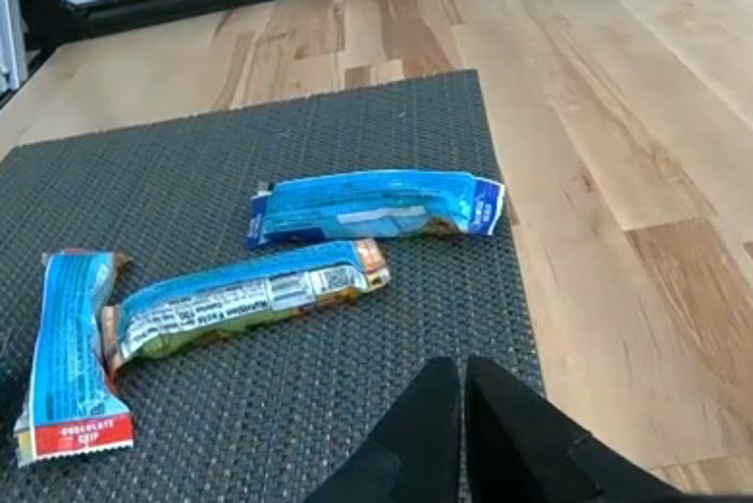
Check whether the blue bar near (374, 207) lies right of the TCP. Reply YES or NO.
NO.

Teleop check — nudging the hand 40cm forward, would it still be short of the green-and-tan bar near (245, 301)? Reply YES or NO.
NO.

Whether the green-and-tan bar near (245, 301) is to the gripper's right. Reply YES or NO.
NO.

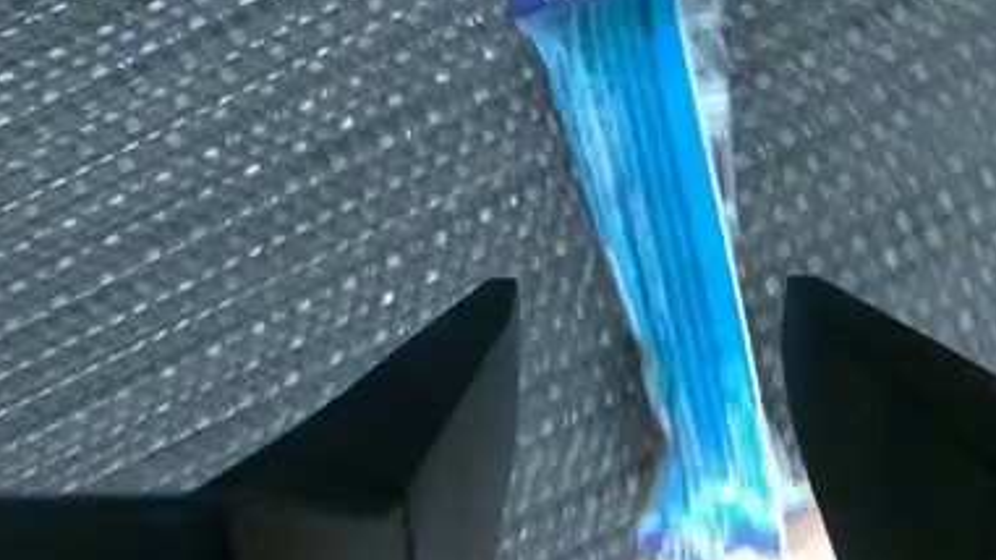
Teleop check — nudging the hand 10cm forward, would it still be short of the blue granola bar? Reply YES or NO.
NO.

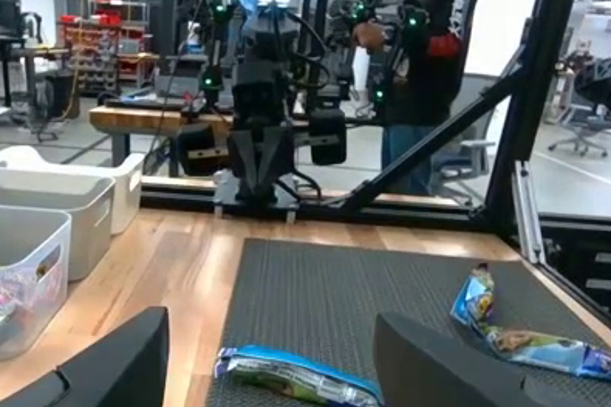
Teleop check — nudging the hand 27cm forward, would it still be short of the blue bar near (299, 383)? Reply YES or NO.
NO.

